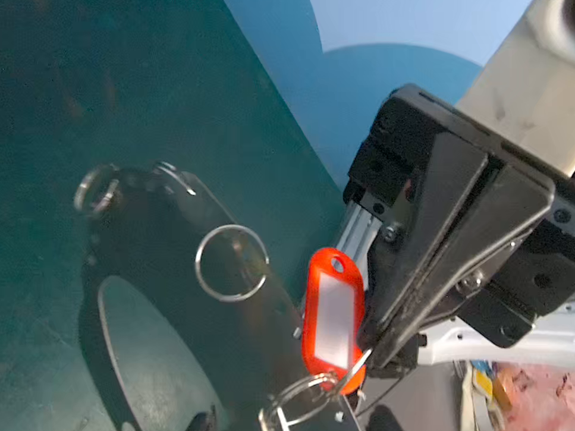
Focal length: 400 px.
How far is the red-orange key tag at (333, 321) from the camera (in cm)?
13.6
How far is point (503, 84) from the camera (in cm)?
14.6
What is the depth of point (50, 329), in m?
0.309
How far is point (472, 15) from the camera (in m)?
0.556
